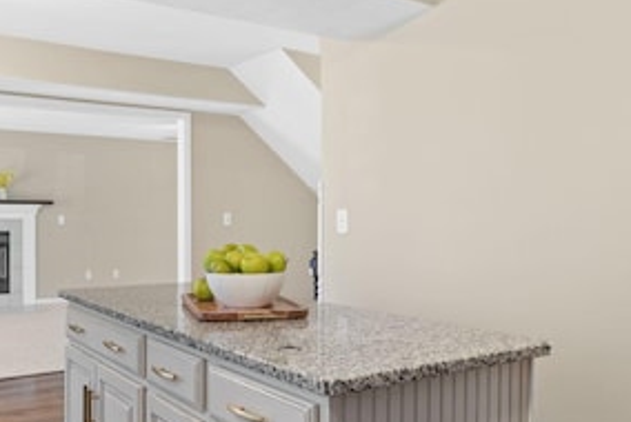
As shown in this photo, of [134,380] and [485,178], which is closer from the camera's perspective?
[134,380]

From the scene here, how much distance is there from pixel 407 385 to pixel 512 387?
32cm

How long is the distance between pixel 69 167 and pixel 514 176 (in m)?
7.39

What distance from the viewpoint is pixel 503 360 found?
152 centimetres

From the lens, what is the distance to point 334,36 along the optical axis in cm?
323

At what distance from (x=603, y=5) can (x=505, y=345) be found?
52.9 inches

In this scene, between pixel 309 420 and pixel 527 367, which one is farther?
pixel 527 367

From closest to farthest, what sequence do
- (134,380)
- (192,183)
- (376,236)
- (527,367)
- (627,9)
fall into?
1. (527,367)
2. (134,380)
3. (627,9)
4. (376,236)
5. (192,183)

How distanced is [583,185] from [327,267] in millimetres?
1466

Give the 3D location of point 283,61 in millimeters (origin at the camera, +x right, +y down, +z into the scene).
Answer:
(-261, -1120, 5043)

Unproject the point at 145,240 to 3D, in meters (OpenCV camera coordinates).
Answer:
(-2.43, 0.43, 9.30)

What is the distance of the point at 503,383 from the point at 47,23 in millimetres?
3699

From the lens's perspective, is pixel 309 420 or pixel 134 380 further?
pixel 134 380

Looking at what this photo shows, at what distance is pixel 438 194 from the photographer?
113 inches

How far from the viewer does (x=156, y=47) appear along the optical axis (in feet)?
15.9

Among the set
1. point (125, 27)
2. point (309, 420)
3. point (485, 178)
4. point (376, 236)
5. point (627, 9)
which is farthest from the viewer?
point (125, 27)

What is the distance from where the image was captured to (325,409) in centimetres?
127

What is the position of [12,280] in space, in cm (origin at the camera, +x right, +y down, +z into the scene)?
(-404, 93, 854)

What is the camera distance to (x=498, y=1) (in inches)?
105

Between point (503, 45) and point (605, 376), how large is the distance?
4.05 feet

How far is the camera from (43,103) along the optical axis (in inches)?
198

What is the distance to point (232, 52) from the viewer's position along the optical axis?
507cm

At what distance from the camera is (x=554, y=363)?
2.47m
